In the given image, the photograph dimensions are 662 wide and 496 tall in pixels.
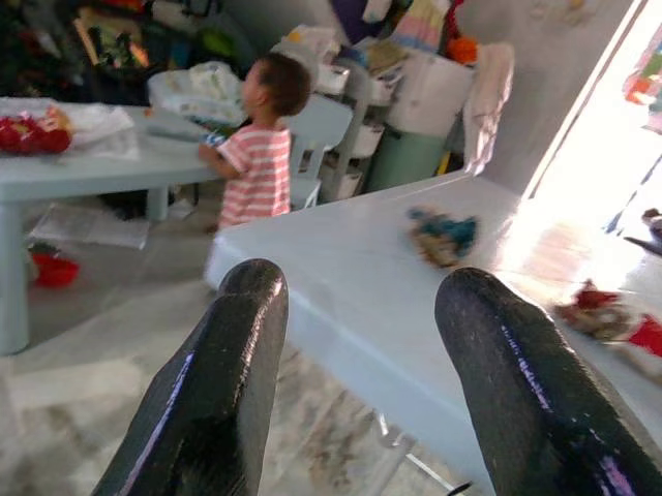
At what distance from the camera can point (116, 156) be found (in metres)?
1.036

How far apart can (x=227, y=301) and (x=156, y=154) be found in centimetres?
116.8

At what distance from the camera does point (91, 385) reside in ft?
3.164

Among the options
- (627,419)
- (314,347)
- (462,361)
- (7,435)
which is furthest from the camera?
(7,435)

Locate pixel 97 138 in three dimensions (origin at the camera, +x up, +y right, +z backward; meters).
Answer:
(0.279, -0.619, -1.087)

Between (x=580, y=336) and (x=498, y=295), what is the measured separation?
1.223 ft

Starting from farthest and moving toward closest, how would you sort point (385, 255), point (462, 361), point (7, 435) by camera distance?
point (7, 435) → point (385, 255) → point (462, 361)

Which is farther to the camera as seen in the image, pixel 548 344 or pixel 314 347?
pixel 314 347

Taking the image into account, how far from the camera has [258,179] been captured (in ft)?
3.634

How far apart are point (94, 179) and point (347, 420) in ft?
2.788

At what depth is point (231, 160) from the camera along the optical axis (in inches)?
42.00

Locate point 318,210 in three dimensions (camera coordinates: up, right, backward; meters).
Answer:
(0.038, -0.018, -0.450)

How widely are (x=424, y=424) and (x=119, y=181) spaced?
92.6 centimetres

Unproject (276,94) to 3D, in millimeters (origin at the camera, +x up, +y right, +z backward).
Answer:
(378, -145, -1044)

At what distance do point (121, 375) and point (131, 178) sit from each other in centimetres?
47.6

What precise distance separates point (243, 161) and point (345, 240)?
2.423 feet

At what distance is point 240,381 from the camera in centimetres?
6.1

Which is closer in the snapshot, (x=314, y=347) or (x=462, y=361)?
(x=462, y=361)

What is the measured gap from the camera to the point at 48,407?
35.34 inches

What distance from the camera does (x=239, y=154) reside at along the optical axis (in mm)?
1067

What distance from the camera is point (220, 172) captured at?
1098 millimetres

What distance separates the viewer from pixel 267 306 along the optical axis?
0.265ft

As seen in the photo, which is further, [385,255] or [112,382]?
[112,382]
